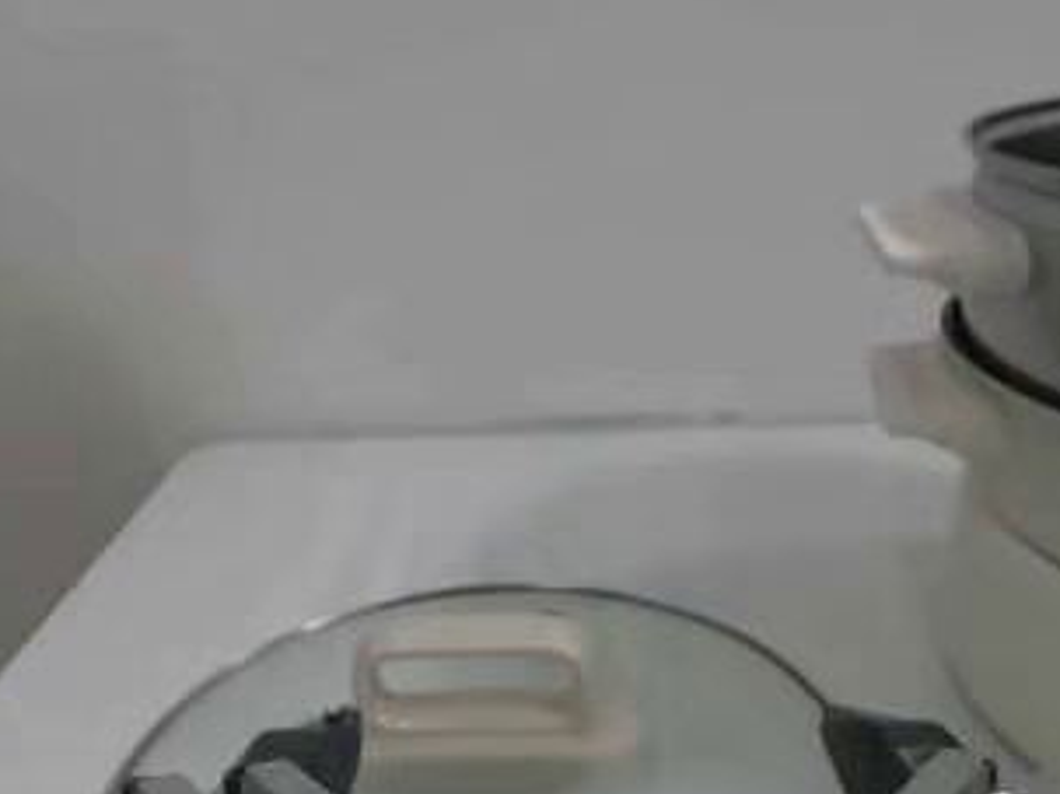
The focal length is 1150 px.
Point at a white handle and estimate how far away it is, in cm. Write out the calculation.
Pixel: (949, 243)
Edge pixels: (872, 244), (1026, 244)
Size in the image = 1026 − 872 = 154 px
Actual size ≈ 4.9 cm
Depth = focal length × actual size ÷ size in the image = 1150 × 4.9 ÷ 154 = 36.6 cm
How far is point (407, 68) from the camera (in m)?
0.686
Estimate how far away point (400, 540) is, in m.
0.634
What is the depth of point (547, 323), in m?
0.742
